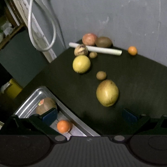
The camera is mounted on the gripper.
The large yellow-green fruit at pixel 107,93 has a width of 2.2 inches.
Between the red apple at pixel 89,39 and the metal tray at pixel 67,112, the nearer to the camera turns out to be the metal tray.
